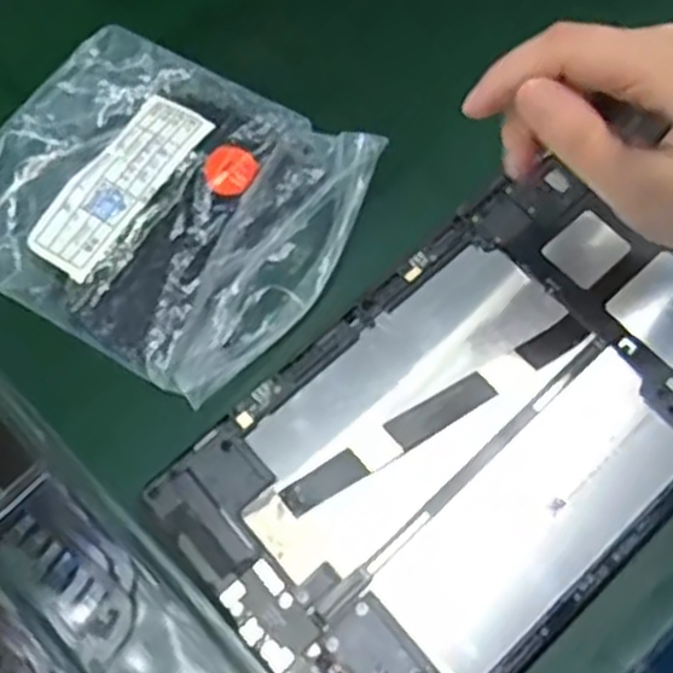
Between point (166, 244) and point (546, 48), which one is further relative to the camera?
point (166, 244)

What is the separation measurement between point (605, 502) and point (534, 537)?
31 millimetres

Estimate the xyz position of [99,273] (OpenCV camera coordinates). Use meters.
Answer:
(-0.106, -0.029, 0.400)

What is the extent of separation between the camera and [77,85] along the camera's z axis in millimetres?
426

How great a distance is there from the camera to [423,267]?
14.58 inches

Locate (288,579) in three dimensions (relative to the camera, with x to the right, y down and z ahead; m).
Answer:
(-0.017, 0.092, 0.332)

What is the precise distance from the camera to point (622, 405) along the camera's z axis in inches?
13.15

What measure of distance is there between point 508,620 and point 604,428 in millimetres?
83

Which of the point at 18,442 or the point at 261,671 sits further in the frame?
the point at 18,442

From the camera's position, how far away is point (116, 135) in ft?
1.408

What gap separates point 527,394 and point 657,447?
5.5cm

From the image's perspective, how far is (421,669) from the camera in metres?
0.310

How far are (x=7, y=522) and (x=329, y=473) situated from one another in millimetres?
134

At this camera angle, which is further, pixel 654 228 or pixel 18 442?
pixel 18 442

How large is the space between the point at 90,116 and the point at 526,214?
218 mm

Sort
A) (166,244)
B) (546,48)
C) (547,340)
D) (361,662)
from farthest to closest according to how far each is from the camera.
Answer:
(166,244), (547,340), (361,662), (546,48)

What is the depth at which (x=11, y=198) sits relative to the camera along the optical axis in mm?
415

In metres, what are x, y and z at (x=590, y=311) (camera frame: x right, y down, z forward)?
(0.108, -0.011, 0.350)

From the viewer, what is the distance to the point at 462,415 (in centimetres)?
34.6

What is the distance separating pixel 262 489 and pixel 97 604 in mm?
77

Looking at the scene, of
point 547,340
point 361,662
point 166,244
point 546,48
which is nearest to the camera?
point 546,48

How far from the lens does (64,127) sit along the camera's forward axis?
1.396 ft

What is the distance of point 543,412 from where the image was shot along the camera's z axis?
0.337 metres
